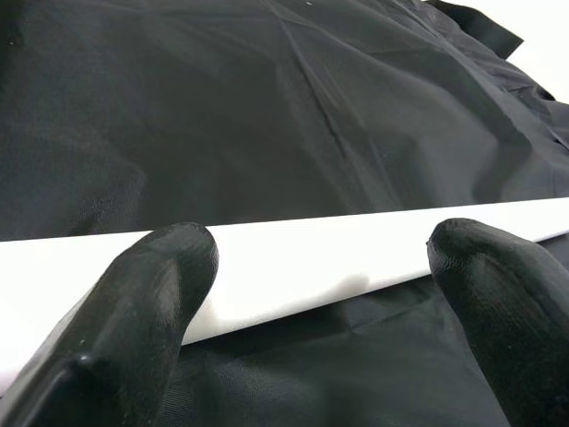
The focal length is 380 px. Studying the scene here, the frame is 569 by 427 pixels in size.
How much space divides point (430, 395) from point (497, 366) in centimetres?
7.0

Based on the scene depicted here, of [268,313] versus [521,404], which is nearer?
[521,404]

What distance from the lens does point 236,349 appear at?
128mm

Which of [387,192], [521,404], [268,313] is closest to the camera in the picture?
[521,404]

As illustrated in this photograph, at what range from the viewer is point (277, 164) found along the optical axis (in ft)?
0.64

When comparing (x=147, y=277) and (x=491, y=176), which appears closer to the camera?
(x=147, y=277)

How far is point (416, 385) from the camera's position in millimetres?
135

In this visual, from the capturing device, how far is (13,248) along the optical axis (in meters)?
0.10

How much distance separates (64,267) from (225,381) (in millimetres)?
60

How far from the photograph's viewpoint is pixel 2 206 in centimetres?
13.9

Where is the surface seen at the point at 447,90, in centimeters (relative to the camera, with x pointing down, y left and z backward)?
(-11.3, -15.1, -34.4)

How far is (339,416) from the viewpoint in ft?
0.40

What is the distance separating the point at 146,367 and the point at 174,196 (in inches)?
4.35

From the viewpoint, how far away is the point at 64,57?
0.655 feet

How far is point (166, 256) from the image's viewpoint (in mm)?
76

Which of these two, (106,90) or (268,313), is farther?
(106,90)

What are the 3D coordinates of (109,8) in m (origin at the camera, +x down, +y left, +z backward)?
(-0.134, 0.115, -0.246)

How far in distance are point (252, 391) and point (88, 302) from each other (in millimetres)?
76

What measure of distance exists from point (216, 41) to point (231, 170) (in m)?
0.14

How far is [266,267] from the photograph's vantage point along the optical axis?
13.0 centimetres

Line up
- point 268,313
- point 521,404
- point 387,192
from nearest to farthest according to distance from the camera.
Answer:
point 521,404
point 268,313
point 387,192

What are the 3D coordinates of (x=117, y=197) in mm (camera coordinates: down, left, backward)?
(-7, 69, -157)

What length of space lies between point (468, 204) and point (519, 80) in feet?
1.19
